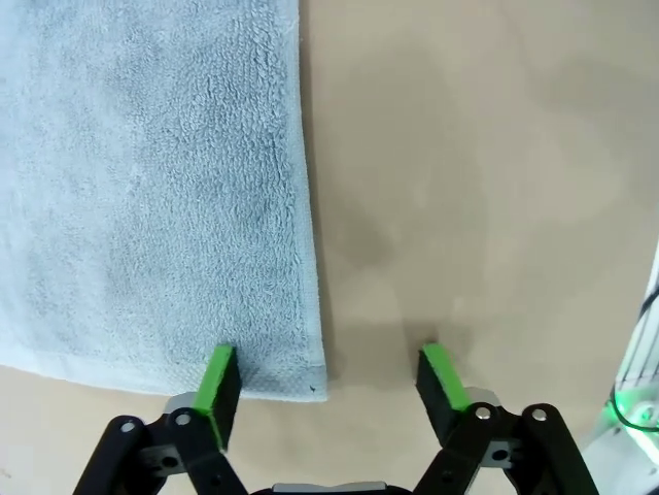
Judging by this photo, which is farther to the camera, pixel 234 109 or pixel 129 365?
pixel 129 365

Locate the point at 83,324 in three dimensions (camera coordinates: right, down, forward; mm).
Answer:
(-117, 34, 151)

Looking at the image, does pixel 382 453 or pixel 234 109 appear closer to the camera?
pixel 234 109

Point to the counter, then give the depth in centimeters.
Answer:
(484, 155), 11.8 centimeters

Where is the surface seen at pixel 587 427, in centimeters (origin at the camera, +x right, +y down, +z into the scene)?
(14.6, 9.7, 15.8)

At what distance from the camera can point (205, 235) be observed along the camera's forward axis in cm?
13.3

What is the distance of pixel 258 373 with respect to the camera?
15.1cm

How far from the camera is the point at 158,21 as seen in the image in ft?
0.352

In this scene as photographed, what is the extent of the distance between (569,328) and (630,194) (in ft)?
0.210

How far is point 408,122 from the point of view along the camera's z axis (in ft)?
0.382

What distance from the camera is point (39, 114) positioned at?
119 mm

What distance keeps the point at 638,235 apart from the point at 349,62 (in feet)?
0.460

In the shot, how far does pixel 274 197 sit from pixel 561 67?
0.381 feet

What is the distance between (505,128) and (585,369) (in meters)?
0.122

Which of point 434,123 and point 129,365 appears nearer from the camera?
point 434,123

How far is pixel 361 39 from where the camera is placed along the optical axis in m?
0.108

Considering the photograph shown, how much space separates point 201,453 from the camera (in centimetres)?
8.3

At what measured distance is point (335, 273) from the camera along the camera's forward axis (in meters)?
0.135
